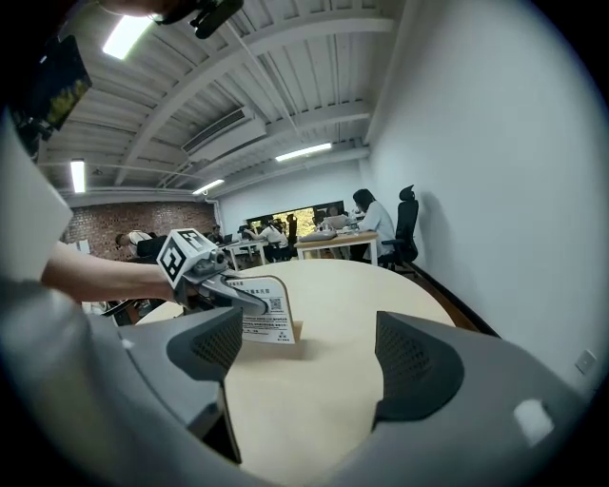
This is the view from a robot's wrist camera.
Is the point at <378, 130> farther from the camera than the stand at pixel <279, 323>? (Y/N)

Y.

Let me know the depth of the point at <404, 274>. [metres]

1.729 m.

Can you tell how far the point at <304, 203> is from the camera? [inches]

167.8 in.

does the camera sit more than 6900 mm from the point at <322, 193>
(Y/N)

N.

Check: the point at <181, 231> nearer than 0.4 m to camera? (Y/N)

Y.

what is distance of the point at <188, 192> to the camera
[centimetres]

343.9 cm.

